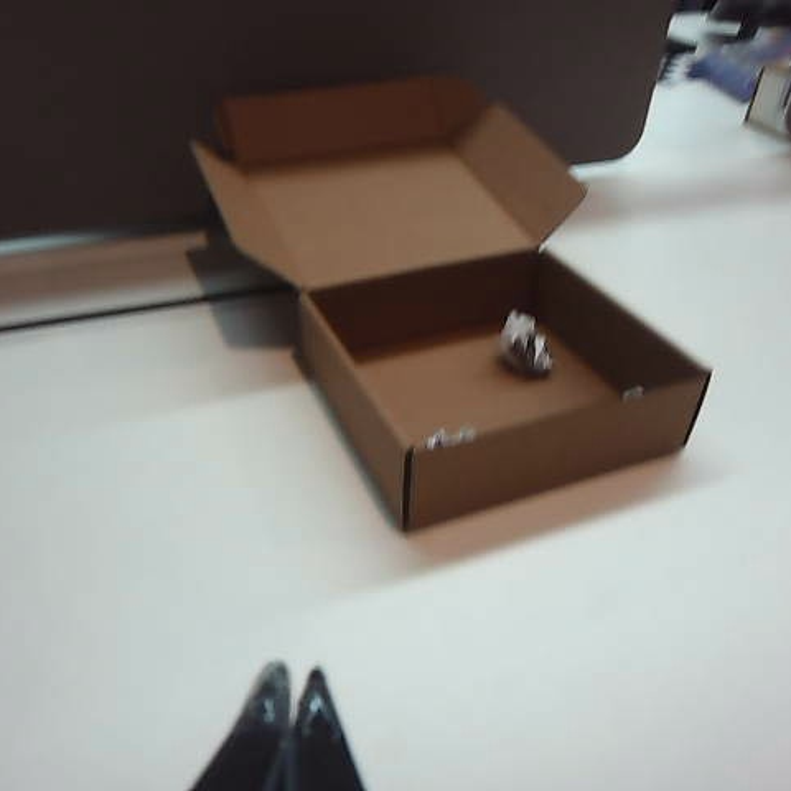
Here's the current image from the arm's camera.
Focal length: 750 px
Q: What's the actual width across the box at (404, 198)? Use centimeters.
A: 24.9
